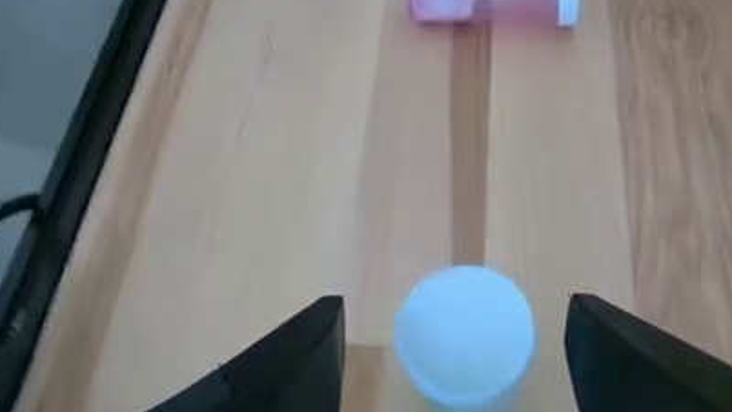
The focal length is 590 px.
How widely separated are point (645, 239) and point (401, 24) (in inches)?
4.92

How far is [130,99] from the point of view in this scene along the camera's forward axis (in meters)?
0.244

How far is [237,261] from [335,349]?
0.360 feet

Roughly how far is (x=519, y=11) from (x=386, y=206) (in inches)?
3.73

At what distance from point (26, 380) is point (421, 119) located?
0.156 m

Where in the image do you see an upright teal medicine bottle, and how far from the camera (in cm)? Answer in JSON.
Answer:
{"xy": [463, 343], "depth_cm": 11.3}

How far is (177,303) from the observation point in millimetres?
196

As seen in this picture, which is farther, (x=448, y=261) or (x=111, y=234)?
(x=111, y=234)

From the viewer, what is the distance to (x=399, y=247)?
0.190m

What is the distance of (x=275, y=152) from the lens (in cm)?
21.8

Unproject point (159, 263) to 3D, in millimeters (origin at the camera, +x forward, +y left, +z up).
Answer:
(205, 70, -20)

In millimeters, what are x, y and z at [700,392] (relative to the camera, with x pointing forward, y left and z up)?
(65, -39, -22)

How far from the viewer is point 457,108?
0.212 m

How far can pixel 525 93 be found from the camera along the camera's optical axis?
0.686 feet

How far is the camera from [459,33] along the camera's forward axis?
229 mm

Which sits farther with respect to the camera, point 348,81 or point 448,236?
point 348,81

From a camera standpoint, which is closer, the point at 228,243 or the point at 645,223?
the point at 645,223

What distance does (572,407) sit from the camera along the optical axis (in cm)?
15.7
